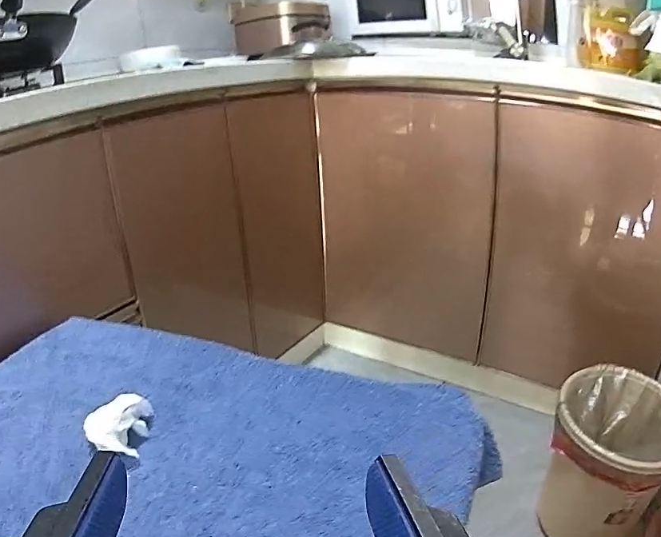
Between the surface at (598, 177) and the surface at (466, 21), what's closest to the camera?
surface at (598, 177)
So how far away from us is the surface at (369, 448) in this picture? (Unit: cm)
41.1
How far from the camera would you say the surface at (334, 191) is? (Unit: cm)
123.5
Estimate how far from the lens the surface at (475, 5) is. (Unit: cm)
133.2
